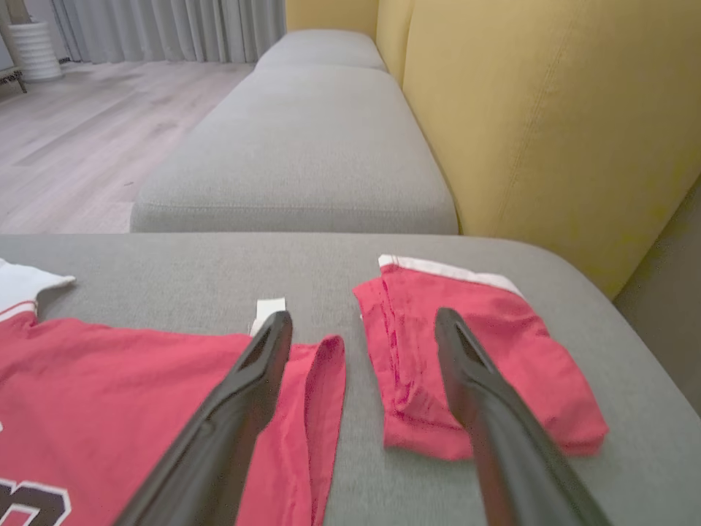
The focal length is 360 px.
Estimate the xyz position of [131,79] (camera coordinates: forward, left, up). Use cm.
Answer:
(276.9, 162.9, 136.2)

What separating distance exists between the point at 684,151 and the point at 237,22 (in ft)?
11.840

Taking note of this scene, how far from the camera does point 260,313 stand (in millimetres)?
321

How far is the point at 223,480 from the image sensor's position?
6.2 centimetres

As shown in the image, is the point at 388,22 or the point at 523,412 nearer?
the point at 523,412

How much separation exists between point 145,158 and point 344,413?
1687 millimetres

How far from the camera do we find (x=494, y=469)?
0.064 m

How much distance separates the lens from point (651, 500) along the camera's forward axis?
0.213 m

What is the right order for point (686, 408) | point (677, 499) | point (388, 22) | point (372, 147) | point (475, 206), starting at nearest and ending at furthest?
point (677, 499) → point (686, 408) → point (475, 206) → point (372, 147) → point (388, 22)

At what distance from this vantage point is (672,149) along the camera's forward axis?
0.474 meters

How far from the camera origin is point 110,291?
34.1 cm

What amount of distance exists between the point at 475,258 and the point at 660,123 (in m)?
0.305

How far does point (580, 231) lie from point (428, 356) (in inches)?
17.46

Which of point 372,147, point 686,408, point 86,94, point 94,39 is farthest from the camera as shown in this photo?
point 94,39

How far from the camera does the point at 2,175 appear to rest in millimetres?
1432

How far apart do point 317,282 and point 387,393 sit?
157 mm

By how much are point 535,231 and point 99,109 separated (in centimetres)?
250.8

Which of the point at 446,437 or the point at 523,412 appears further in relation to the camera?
the point at 446,437

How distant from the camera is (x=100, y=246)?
1.376ft

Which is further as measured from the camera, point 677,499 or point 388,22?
point 388,22

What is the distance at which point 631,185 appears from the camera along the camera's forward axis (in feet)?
1.656

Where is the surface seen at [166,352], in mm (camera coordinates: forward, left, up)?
(276, 143, -70)

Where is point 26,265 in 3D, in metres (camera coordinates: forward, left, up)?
(0.378, 0.343, -0.002)
